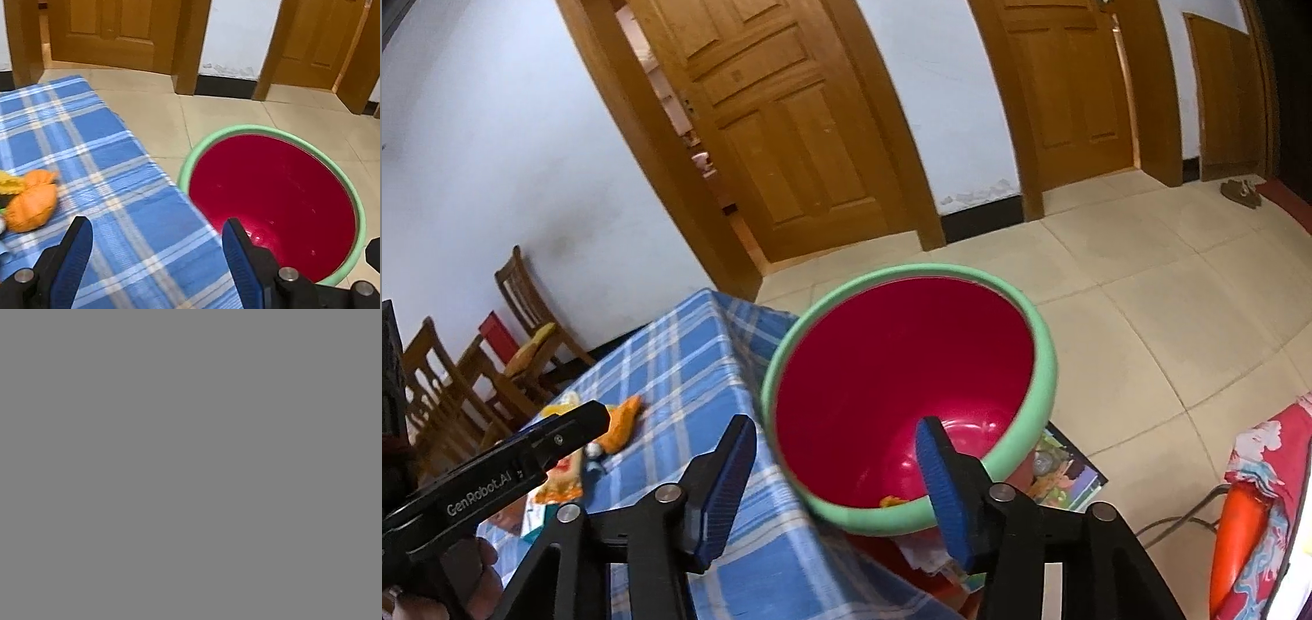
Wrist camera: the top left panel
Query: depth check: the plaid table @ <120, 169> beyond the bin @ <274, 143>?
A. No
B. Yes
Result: A
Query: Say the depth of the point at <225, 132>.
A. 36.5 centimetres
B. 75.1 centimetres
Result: A
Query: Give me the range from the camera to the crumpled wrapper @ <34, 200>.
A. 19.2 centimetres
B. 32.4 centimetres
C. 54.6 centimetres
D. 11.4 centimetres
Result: A
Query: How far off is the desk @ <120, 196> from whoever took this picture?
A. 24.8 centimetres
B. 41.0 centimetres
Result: A
